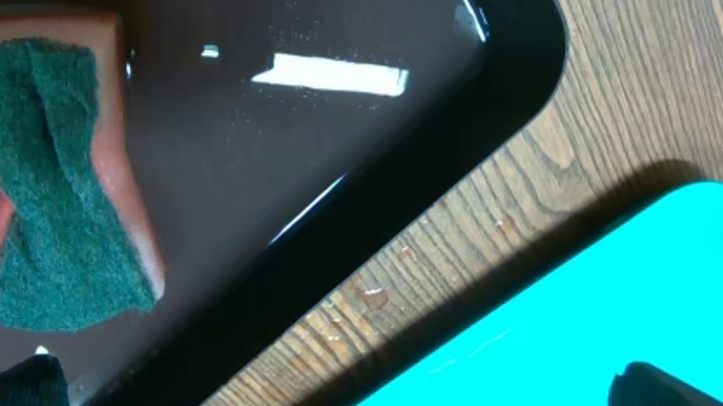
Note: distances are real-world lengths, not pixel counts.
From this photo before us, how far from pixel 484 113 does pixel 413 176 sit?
0.034m

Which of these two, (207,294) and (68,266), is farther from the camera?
(207,294)

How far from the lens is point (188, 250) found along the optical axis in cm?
20.6

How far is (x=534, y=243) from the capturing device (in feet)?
0.908

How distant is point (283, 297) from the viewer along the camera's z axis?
201 mm

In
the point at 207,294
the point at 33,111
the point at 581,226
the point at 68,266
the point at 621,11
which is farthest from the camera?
the point at 581,226

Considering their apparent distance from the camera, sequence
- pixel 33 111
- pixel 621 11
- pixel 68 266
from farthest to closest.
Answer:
1. pixel 621 11
2. pixel 68 266
3. pixel 33 111

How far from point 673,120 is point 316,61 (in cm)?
18.6

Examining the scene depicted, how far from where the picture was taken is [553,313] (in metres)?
0.300

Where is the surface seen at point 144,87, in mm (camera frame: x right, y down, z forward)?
(-70, -37, 177)

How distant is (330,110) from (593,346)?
22.0 centimetres

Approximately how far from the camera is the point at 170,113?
0.184 metres

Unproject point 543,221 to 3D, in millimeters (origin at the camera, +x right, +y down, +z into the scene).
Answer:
(87, 8, 272)

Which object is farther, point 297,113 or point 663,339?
point 663,339

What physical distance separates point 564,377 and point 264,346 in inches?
8.17

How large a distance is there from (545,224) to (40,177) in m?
0.216

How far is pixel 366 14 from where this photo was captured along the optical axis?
19.3cm

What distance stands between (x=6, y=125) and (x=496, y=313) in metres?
0.221

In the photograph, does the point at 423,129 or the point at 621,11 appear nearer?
the point at 423,129

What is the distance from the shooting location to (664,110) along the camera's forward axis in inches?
10.66

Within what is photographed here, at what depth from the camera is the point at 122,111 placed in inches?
6.42

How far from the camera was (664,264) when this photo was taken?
31.5 centimetres

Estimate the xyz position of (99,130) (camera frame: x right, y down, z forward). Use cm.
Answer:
(-7.3, -2.0, 15.3)
